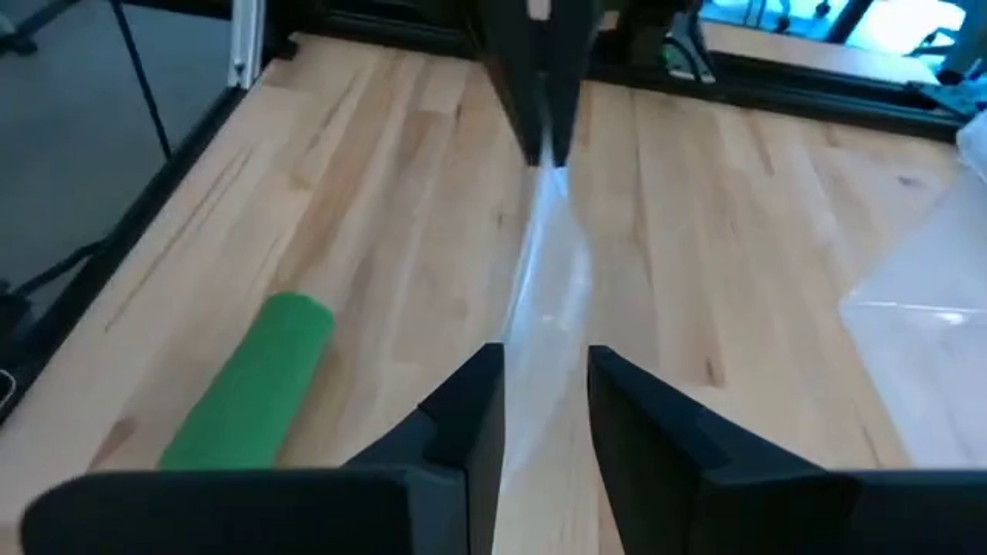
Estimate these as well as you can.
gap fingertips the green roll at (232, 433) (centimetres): 19.5
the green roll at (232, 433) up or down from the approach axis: down
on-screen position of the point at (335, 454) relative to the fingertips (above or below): below
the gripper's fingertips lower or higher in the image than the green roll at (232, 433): higher
